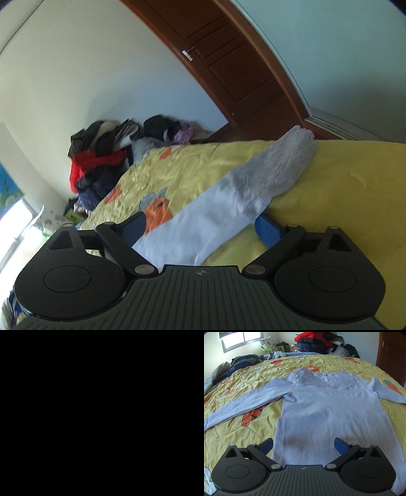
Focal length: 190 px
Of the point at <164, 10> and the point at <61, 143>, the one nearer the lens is the point at <164, 10>.
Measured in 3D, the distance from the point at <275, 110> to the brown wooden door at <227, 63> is 67 centimetres.
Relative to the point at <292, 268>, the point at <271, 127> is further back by 144 centimetres.
